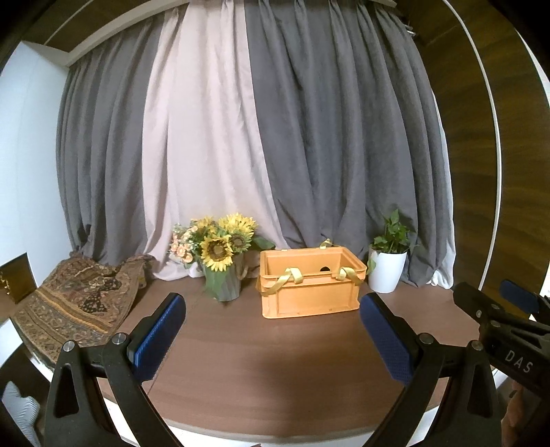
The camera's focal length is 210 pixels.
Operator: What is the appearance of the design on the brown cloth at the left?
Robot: An ornate, multicoloured pattern
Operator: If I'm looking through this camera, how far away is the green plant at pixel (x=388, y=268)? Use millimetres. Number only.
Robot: 601
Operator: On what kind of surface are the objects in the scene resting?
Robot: A smooth brown tabletop
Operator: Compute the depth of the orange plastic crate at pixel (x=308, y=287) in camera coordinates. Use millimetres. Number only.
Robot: 537
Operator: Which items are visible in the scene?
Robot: An orange crate, a vase of sunflowers, a potted green plant, a patterned cloth and long curtains are visible.
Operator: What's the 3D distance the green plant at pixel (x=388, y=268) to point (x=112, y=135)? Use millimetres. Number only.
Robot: 1099
